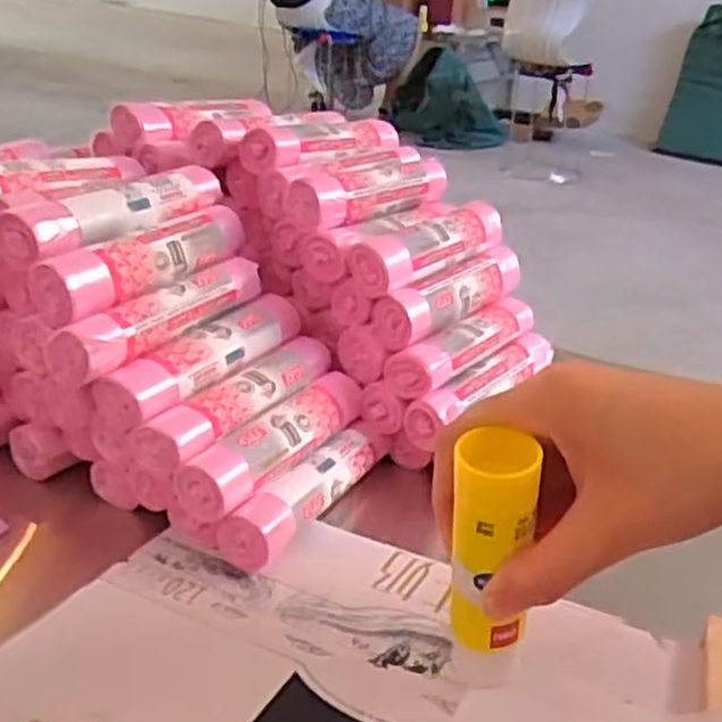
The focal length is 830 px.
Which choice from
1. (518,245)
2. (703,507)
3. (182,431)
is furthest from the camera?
(518,245)

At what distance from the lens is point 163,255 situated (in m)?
0.42

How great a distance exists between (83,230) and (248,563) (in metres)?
0.17

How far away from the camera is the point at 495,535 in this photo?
27.7cm

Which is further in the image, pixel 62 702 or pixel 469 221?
pixel 469 221

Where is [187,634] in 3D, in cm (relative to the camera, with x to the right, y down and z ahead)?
(-6.9, 11.1, 34.3)

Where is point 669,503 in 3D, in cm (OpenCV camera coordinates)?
(10.0, 4.7, 25.8)

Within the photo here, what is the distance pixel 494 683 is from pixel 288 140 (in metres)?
0.32

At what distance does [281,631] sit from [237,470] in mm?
74

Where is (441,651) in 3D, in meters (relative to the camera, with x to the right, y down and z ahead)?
(0.033, 0.119, 0.335)

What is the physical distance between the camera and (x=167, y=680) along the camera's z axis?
317mm

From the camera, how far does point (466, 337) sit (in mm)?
460

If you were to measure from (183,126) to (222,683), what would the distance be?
1.187 ft

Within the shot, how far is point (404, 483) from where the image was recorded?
46.2 centimetres

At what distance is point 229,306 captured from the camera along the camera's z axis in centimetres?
44.9

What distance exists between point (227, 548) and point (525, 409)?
166mm

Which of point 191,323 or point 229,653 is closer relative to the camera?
point 229,653

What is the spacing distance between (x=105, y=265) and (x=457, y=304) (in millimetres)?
186

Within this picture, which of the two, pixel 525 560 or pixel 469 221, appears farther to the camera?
pixel 469 221

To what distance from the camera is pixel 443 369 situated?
1.449 feet

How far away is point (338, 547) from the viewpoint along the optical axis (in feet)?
1.30

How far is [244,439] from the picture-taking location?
0.39 metres

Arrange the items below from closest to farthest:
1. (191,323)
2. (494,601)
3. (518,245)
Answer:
1. (494,601)
2. (191,323)
3. (518,245)
